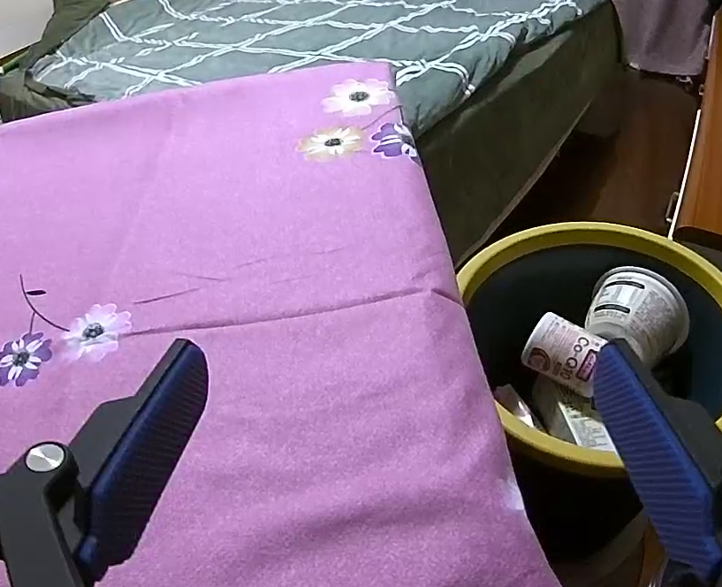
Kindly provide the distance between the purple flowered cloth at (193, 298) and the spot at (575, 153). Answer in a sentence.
The distance is about 199.7 cm.

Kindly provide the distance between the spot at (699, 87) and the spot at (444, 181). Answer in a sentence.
The distance is about 220.0 cm.

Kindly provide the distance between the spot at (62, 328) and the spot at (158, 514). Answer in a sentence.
The distance is about 16.6 cm.

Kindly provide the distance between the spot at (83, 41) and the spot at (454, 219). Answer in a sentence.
The distance is about 166.3 cm.

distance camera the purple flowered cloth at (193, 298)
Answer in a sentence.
It's about 34.2 cm away.

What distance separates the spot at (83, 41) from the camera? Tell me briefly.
About 176.0 cm from the camera.

